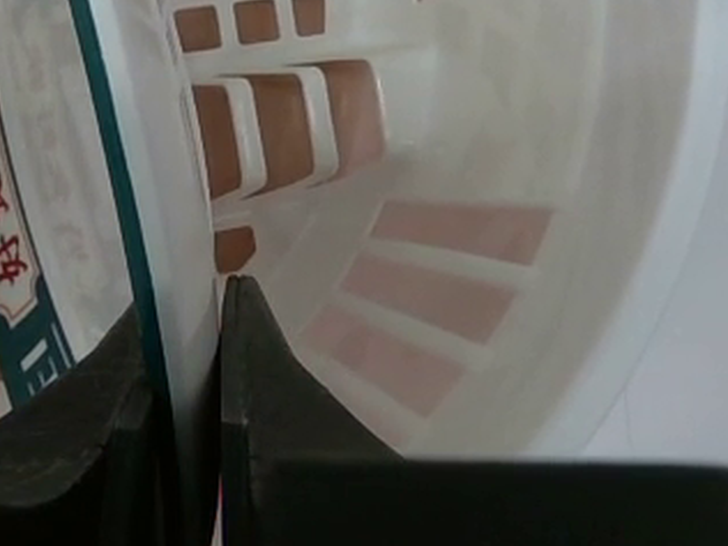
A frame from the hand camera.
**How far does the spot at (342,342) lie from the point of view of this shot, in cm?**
27.8cm.

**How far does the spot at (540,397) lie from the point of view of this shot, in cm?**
19.4cm.

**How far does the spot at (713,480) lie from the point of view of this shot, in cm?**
3.7cm.

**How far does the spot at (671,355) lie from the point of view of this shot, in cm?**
39.0cm.

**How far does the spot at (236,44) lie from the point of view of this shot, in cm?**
31.4cm.

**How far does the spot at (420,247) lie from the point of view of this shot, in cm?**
27.1cm.

